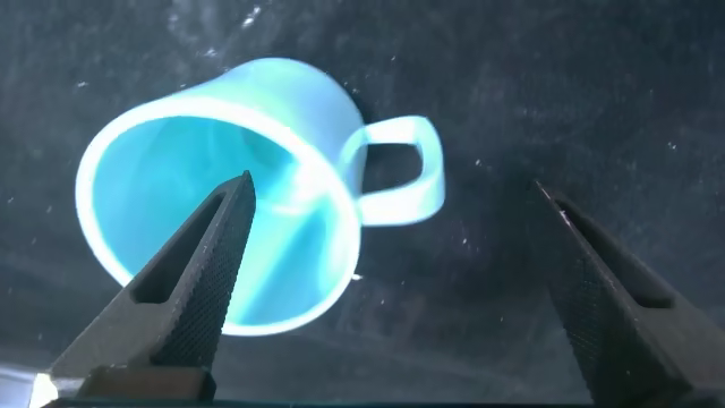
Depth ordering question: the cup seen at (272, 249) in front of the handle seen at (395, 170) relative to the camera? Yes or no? Yes.
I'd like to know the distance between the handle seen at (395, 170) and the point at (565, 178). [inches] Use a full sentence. The real-world distance between the handle seen at (395, 170) and the point at (565, 178) is approximately 3.4 inches.
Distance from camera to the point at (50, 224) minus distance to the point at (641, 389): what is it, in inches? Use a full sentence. With the point at (641, 389) set to zero depth, the point at (50, 224) sits at 6.2 inches.
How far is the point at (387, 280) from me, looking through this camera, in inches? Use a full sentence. The image puts the point at (387, 280) at a depth of 9.1 inches.
